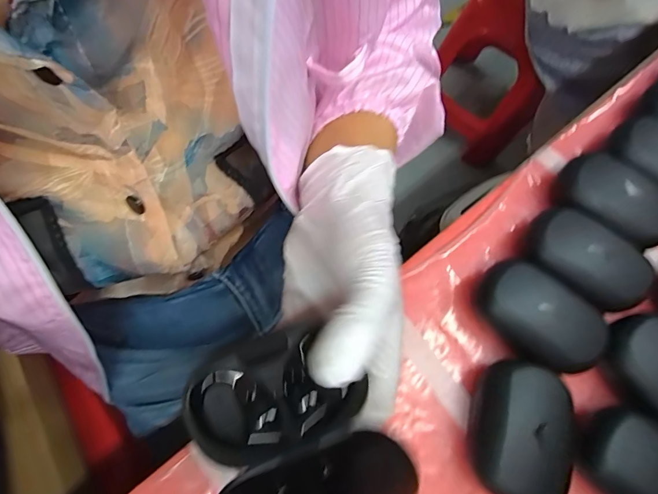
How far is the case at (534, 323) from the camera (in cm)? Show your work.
Edges: (483, 275), (599, 360)
Actual span ≈ 10.2 cm
Apparent span = √((599 − 483)² + (360 − 275)²) = 144 px
Focal length ≈ 380 px
Distance from the camera = focal length × actual span / apparent span = 380 × 10.2 / 144 = 26.9 cm
